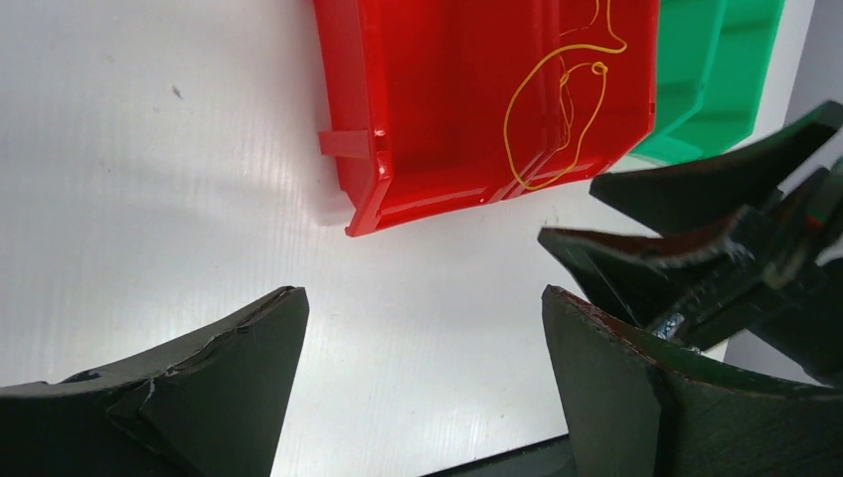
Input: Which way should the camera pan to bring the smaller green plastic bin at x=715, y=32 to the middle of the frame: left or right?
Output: Right
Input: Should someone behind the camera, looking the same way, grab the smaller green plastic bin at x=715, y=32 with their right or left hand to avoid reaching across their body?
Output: Right
